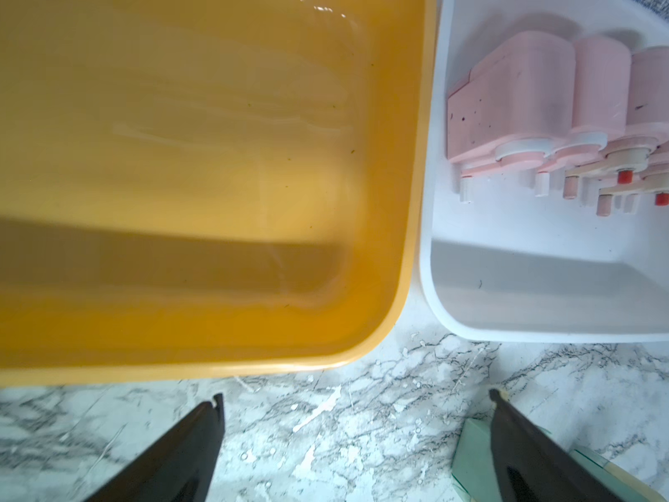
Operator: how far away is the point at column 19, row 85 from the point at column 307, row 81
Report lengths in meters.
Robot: Approximately 0.166 m.
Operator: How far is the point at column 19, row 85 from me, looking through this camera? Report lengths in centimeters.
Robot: Approximately 16.9 cm.
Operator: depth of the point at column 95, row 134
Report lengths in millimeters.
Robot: Approximately 179 mm.
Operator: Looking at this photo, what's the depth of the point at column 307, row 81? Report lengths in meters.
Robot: Approximately 0.209 m.
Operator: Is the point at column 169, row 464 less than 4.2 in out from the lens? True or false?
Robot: True.
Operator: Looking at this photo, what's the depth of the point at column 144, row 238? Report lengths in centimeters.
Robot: Approximately 18.8 cm.
